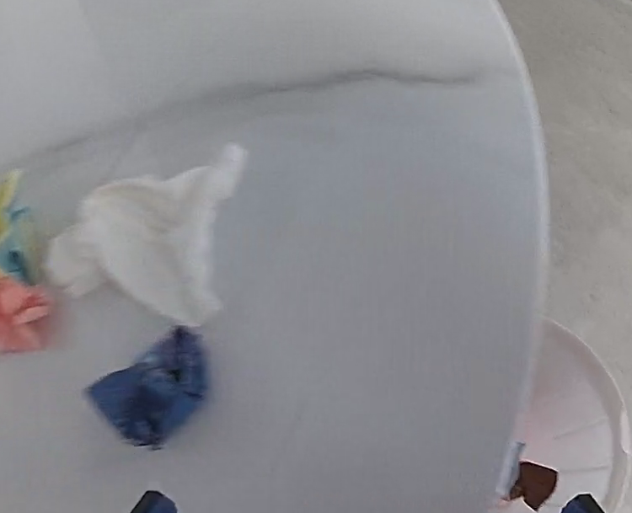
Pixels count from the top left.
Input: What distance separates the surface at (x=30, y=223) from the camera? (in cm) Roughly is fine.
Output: 26 centimetres
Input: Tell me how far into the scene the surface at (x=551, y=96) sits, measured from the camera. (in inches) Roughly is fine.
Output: 50 inches
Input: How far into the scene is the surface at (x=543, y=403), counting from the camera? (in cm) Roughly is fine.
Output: 52 centimetres
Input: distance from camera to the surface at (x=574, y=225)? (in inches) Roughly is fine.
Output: 43 inches
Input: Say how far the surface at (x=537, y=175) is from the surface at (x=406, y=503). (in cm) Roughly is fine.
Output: 18 centimetres
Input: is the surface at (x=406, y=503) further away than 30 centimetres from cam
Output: Nope
